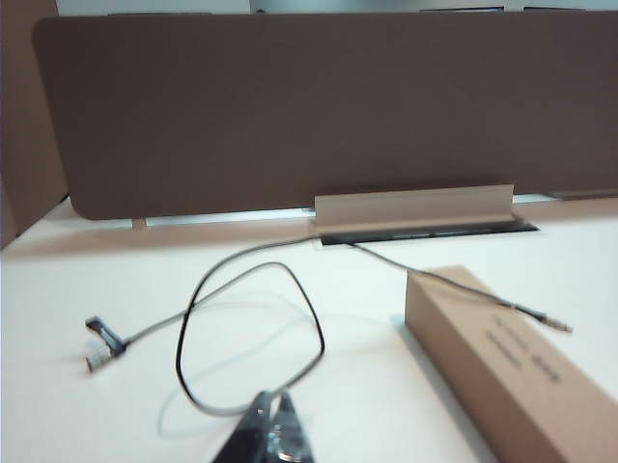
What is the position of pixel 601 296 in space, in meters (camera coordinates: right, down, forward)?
(0.353, 0.080, 0.548)

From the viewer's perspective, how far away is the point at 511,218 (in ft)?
2.653

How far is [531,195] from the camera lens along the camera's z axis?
917mm

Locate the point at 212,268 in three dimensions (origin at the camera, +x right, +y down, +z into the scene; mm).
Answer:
(-154, 53, 648)

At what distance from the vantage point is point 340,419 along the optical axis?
0.373 metres

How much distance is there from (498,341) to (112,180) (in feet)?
2.175

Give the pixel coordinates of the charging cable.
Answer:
(322, 342)

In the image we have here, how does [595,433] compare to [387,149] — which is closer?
[595,433]

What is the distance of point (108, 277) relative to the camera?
630mm

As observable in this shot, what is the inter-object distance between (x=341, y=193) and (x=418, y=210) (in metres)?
0.146

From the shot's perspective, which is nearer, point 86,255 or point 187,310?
point 187,310

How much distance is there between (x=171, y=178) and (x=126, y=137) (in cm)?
9.6

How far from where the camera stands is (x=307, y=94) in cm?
72.7

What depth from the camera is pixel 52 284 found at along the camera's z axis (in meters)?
0.615

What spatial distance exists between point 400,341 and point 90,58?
2.004ft

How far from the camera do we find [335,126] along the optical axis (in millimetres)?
756

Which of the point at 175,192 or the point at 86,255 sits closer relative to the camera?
the point at 86,255

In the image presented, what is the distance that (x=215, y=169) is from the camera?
0.766 metres
